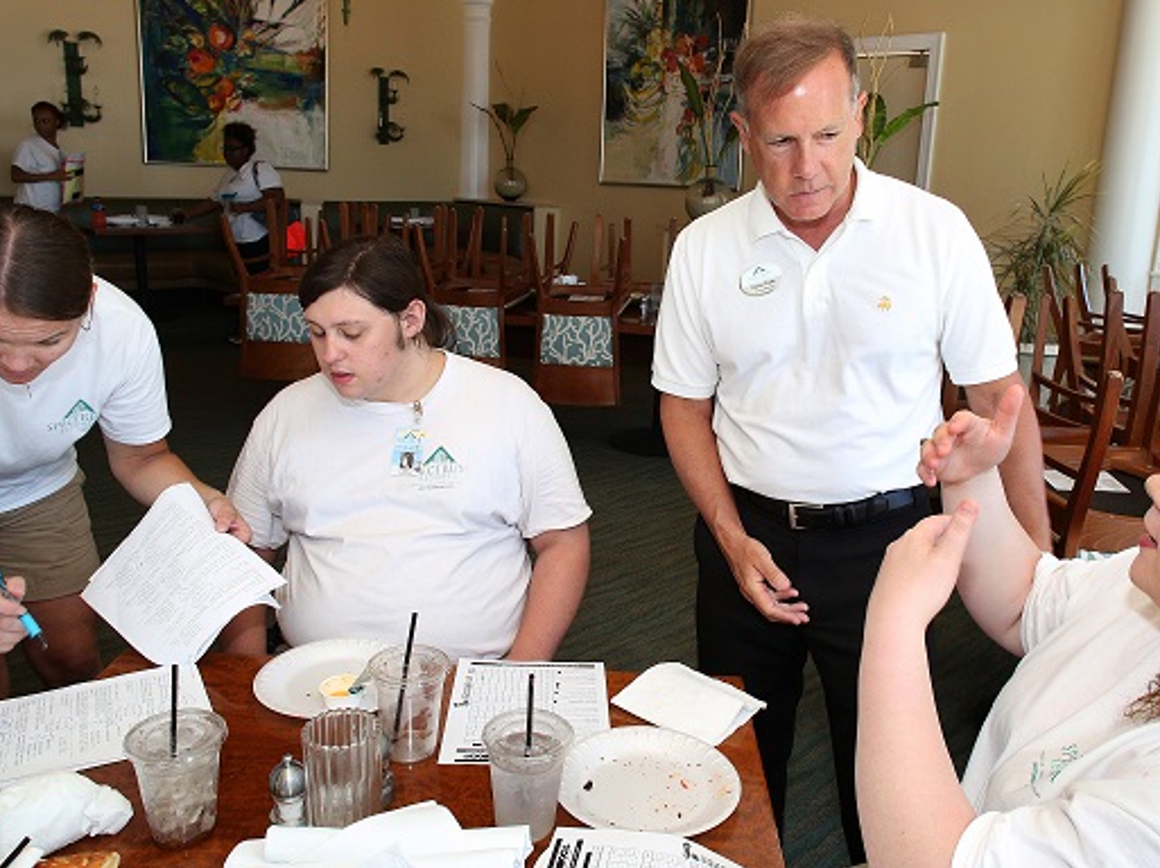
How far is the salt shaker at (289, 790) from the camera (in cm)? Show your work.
Endpoints: (287, 754), (287, 826)
Real size ≈ 8.0 cm
Size in the image = 826 - 754 = 72 px
Focal length ≈ 990 px
Depth = focal length * real size / size in the image = 990 * 8.0 / 72 = 110.0 cm
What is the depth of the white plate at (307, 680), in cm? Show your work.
Endpoints: (258, 701), (391, 645)
Real size ≈ 20.9 cm
Size in the image = sqrt((391 - 258)^2 + (701 - 645)^2) = 144 px
Depth = focal length * real size / size in the image = 990 * 20.9 / 144 = 143.7 cm
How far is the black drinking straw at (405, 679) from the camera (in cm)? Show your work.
Endpoints: (413, 611), (394, 743)
Real size ≈ 16.6 cm
Size in the image = sqrt((413 - 394)^2 + (743 - 611)^2) = 133 px
Depth = focal length * real size / size in the image = 990 * 16.6 / 133 = 123.6 cm
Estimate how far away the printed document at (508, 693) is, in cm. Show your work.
Endpoints: (443, 722), (611, 722)
Real size ≈ 23.3 cm
Size in the image = 611 - 443 = 168 px
Depth = focal length * real size / size in the image = 990 * 23.3 / 168 = 137.3 cm
